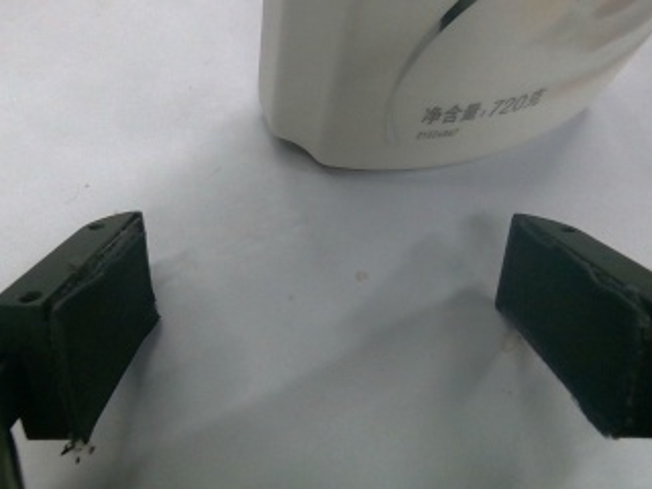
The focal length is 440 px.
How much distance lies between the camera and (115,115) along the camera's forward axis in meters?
0.124

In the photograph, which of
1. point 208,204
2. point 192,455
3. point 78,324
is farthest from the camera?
point 208,204

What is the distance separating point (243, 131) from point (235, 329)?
0.188 feet

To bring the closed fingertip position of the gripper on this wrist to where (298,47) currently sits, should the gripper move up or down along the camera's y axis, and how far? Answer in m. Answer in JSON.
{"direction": "up", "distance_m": 0.042}

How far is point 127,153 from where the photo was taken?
119mm

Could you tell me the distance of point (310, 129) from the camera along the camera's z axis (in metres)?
0.109

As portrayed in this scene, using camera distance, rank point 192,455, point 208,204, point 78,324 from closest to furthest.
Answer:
point 78,324, point 192,455, point 208,204

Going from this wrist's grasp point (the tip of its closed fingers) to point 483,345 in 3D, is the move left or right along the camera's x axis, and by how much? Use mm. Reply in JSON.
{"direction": "right", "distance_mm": 34}

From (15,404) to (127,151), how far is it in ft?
0.255

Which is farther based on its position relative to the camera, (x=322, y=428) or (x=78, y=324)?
(x=322, y=428)

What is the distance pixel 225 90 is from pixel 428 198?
2.67 inches

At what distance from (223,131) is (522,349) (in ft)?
0.315

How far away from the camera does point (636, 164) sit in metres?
0.131

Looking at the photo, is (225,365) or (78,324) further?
(225,365)

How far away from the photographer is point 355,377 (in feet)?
0.326

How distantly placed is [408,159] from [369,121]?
0.75 inches

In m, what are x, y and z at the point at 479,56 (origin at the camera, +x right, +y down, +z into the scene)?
(0.029, -0.036, 0.087)

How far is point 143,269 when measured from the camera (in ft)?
0.283

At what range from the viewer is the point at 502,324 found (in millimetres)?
107

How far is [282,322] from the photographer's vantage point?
0.103m

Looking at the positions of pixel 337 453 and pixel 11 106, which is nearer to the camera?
pixel 337 453

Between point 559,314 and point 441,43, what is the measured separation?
0.176ft

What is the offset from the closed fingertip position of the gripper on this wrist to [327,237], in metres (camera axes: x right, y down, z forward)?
(-0.002, -0.004, 0.001)

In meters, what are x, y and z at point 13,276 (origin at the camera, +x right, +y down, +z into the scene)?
(-0.076, 0.008, 0.102)

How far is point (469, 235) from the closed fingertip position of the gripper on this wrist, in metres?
0.035

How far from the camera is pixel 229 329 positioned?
0.332 ft

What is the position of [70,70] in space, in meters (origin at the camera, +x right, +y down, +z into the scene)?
(-0.078, -0.053, 0.130)
